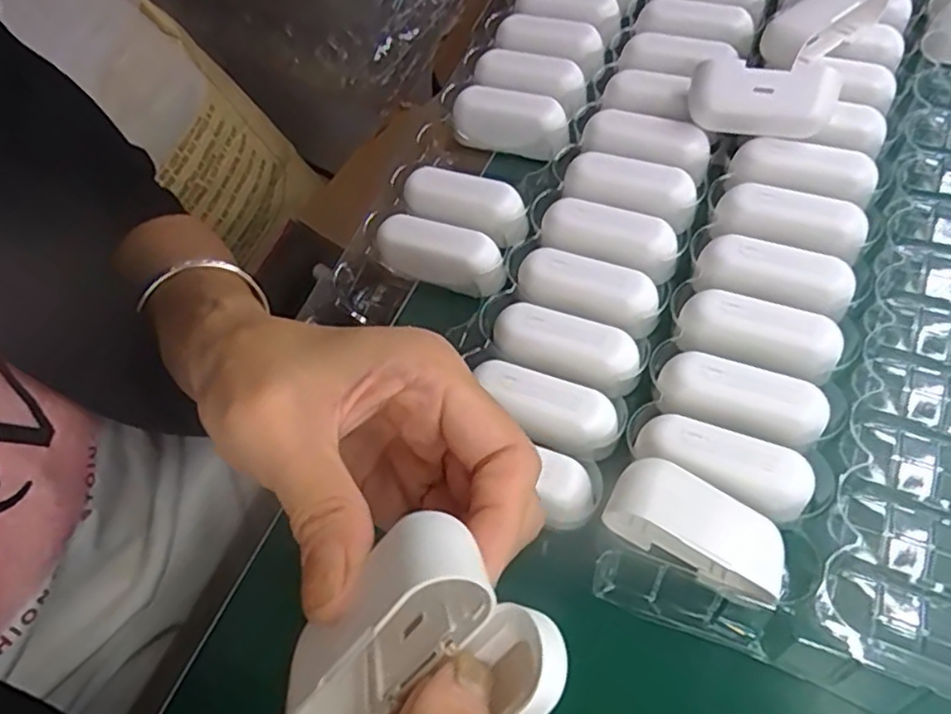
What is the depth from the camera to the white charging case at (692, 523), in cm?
23.1
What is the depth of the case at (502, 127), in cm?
35.4
